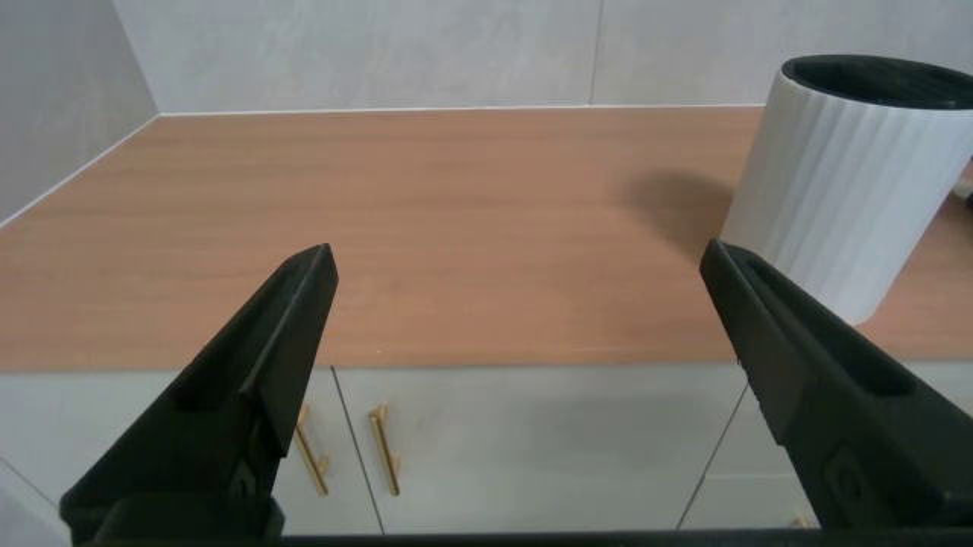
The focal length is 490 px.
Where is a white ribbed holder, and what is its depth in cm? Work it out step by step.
Pixel: (852, 183)
Edges: (764, 107), (934, 214)
Span in pixels = sqrt((934 - 764)**2 + (214 - 107)**2) = 201 px
Physical span ~ 15.3 cm
Depth = focal length * physical span / span in pixels = 490 * 15.3 / 201 = 37.3 cm
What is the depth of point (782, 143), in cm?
39.4
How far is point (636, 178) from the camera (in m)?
0.680
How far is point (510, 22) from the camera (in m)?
0.816
